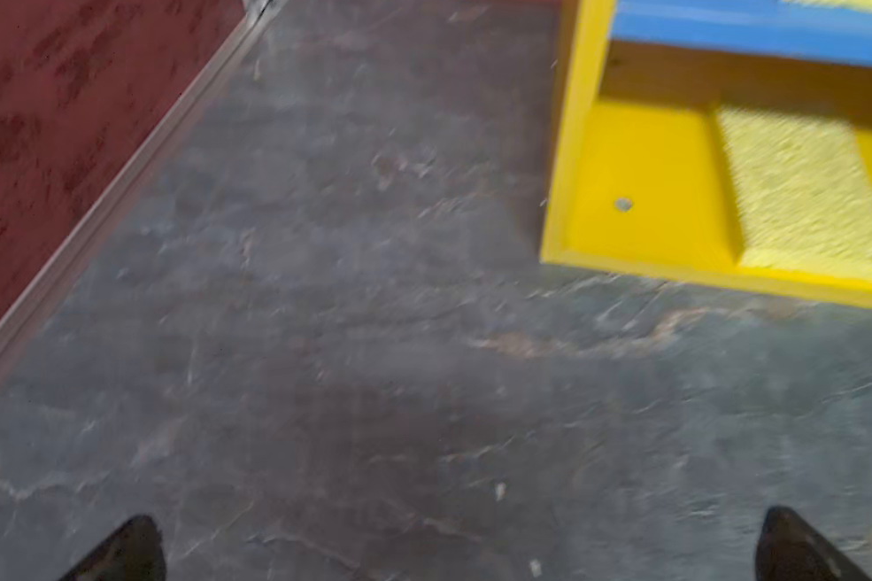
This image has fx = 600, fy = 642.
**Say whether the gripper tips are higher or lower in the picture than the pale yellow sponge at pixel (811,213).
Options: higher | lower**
lower

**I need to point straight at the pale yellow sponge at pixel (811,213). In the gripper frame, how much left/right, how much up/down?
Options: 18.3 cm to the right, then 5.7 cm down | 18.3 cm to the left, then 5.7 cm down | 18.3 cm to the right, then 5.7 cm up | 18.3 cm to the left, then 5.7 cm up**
18.3 cm to the right, then 5.7 cm down

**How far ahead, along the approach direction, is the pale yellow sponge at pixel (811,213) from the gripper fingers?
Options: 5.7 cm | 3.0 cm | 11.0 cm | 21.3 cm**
21.3 cm

